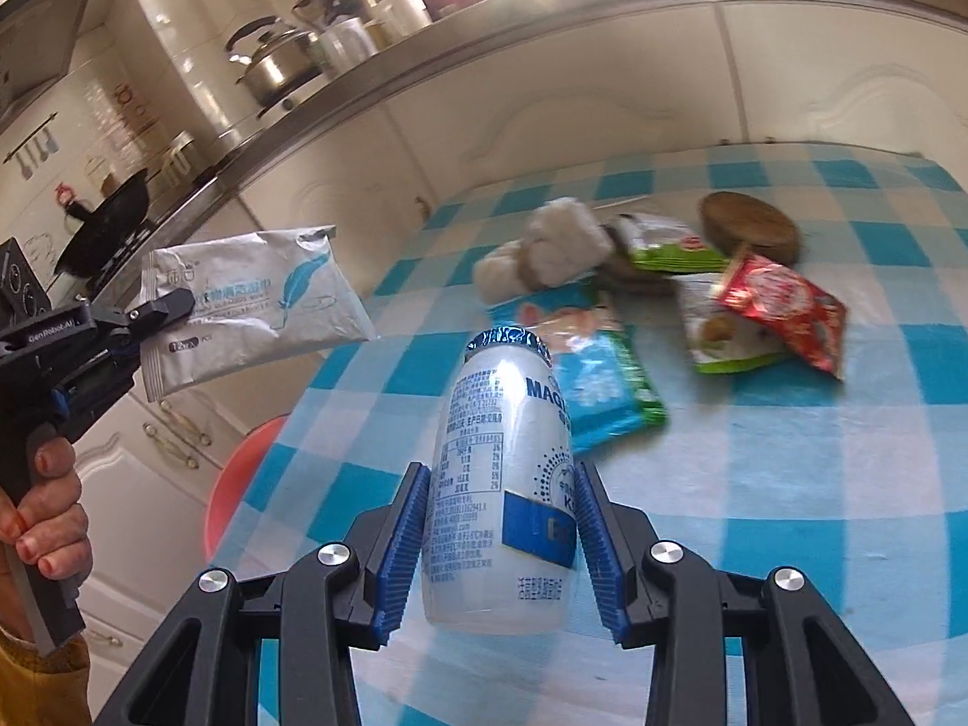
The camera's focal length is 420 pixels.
To grasp the white bottle, the gripper must open about 37 mm.
The estimated distance from the white bottle at [502, 521] to the red wrapper at [763, 290] is 171 mm.
Of the white bottle and the red wrapper, the camera is closer to the white bottle.
